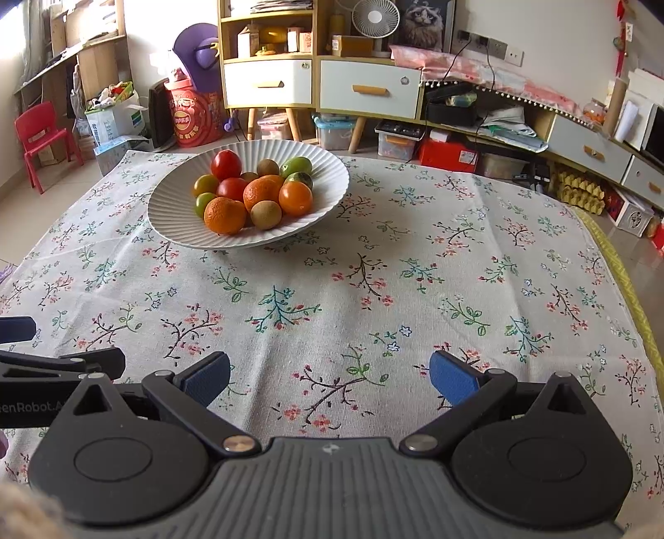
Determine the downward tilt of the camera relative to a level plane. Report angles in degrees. 45°.
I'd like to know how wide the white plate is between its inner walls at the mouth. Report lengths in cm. 19.4 cm.
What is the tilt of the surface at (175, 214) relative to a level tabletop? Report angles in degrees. 28°.
